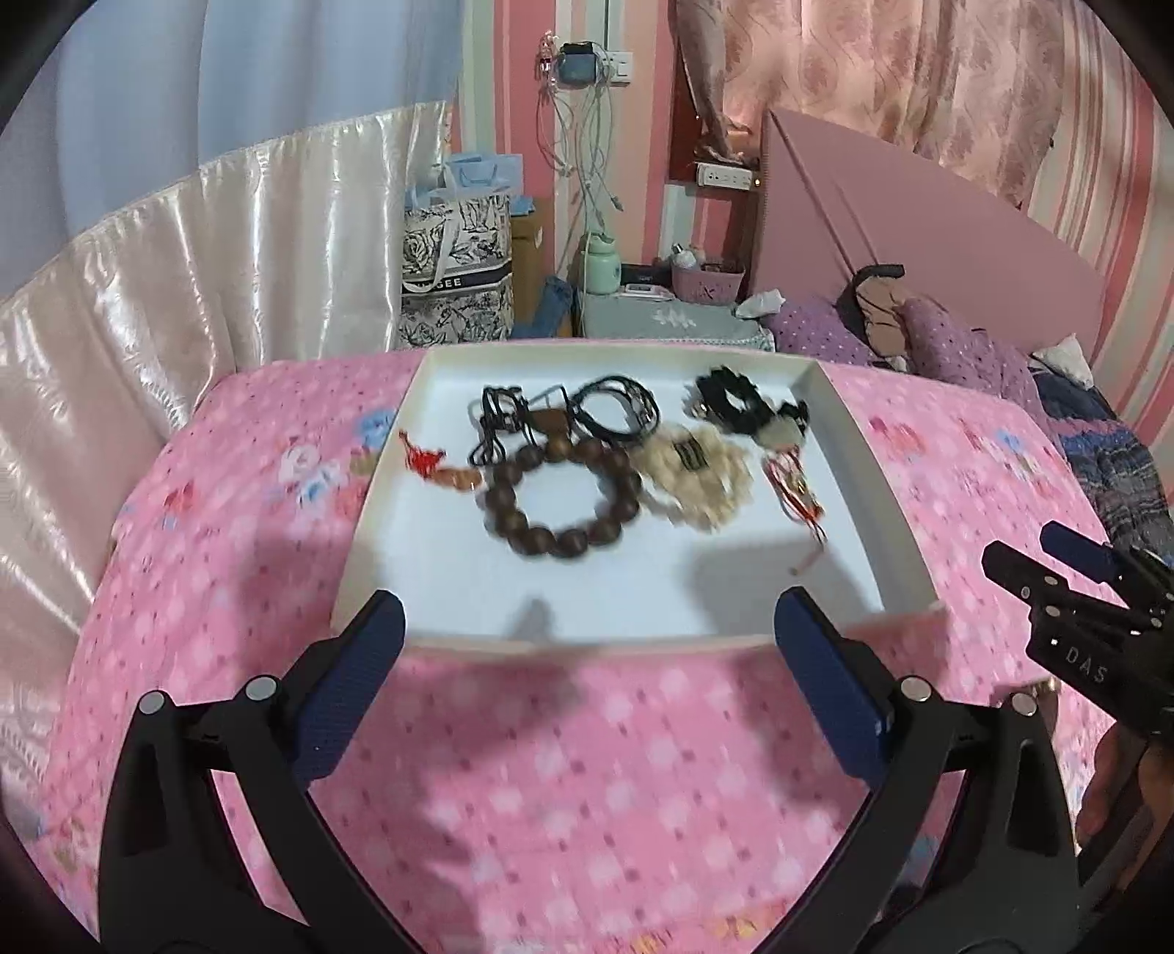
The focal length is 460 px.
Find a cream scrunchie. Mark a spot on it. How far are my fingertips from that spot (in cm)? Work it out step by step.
Where the fingertips would meet: pixel (585, 586), depth ≈ 13.1 cm
Cream scrunchie: pixel (706, 498), depth ≈ 27.3 cm
Forward = object depth - fingertip depth = 27.3 - 13.1 = 14.2 cm
Right of the fingertips ≈ 7.4 cm
Down from the fingertips ≈ -1.6 cm
Straight-line distance = √(forward² + right² + down²) = √(14.2² + 7.4² + (-1.6)²) = 16.1 cm
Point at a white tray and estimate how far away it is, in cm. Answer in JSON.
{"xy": [666, 584], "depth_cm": 24.9}
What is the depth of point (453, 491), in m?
0.29
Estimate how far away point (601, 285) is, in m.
1.15
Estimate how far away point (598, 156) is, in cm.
97.2
